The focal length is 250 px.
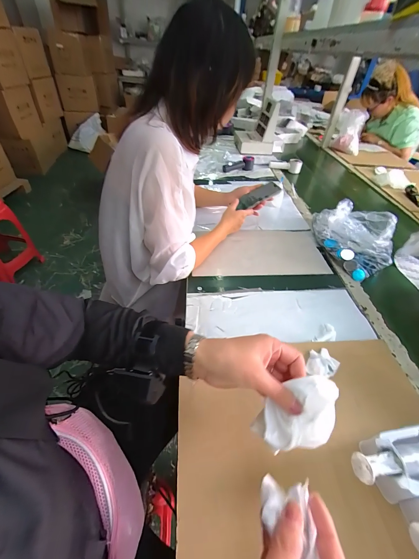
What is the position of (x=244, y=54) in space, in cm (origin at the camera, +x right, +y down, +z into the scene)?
(7.0, -44.9, 48.9)

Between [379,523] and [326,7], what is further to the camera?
[326,7]

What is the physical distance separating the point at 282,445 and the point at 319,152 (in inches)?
67.29

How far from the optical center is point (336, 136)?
1616 mm

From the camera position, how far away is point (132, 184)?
54.5cm

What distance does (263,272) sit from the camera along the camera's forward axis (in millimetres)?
653

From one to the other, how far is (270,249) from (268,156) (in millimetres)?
866

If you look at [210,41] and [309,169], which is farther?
[309,169]

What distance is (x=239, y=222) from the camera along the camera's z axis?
29.11 inches

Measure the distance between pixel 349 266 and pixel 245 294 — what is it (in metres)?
0.305

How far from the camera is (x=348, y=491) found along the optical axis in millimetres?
325

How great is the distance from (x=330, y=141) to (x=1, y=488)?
200.2 centimetres

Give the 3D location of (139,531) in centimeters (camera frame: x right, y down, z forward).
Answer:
(-10.2, 36.7, 35.8)

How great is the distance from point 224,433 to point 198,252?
1.365 feet

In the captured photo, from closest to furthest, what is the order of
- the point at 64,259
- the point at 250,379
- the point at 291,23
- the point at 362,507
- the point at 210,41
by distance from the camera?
1. the point at 250,379
2. the point at 362,507
3. the point at 210,41
4. the point at 291,23
5. the point at 64,259

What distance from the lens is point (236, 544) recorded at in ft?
0.874

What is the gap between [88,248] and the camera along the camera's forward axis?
6.280ft

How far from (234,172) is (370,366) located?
1.014 metres

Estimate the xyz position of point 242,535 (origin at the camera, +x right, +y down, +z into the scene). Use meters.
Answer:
(0.036, 0.284, 0.272)

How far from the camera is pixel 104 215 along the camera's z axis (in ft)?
1.953

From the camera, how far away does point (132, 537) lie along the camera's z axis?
33.8 cm

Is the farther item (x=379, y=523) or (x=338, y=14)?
(x=338, y=14)

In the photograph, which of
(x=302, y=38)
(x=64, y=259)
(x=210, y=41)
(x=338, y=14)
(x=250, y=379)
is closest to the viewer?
(x=250, y=379)
